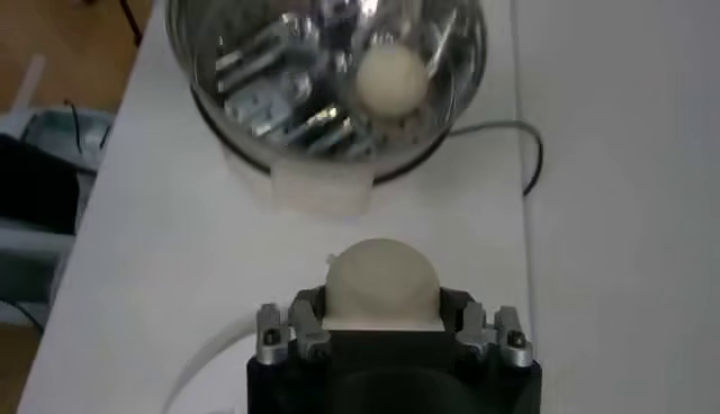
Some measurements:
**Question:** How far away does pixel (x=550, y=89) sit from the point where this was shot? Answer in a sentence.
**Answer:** From the viewpoint of this photo, pixel (x=550, y=89) is 63.3 centimeters away.

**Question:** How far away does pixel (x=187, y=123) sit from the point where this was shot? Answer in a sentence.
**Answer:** From the viewpoint of this photo, pixel (x=187, y=123) is 51.2 centimeters away.

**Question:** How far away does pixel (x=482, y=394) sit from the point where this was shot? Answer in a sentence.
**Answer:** From the viewpoint of this photo, pixel (x=482, y=394) is 12.8 centimeters away.

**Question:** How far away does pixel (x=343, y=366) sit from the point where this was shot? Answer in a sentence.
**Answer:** From the viewpoint of this photo, pixel (x=343, y=366) is 14.0 centimeters away.

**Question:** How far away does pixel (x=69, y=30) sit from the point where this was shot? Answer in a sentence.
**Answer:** From the viewpoint of this photo, pixel (x=69, y=30) is 134.0 centimeters away.

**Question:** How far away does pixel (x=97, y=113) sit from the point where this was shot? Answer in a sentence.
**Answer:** From the viewpoint of this photo, pixel (x=97, y=113) is 103.2 centimeters away.

